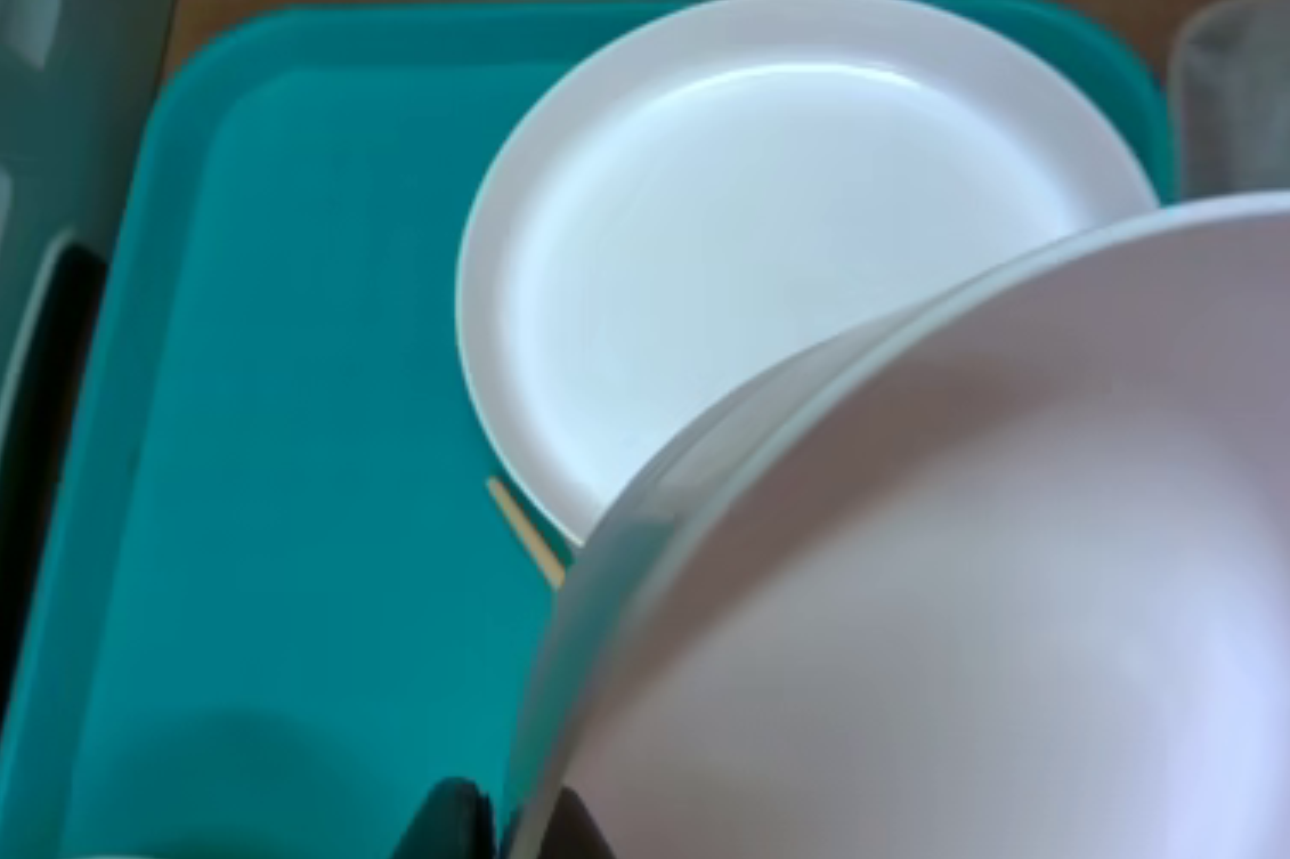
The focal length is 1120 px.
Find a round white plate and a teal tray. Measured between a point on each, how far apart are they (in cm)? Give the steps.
Round white plate: at (785, 237), depth ~ 32.0 cm
Teal tray: at (275, 515), depth ~ 32.5 cm
Offset in the image plane ~ 16.8 cm
Depth offset = 32.5 - 32.0 = 0.5 cm
Straight-line distance = sqrt(offset in the image plane**2 + depth offset**2) = sqrt(16.8**2 + 0.5**2) = 16.8 cm
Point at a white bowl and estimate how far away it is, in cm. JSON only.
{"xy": [1059, 614], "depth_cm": 12.8}
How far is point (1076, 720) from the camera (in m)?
0.130
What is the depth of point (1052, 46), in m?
0.316
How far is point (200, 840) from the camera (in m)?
0.299
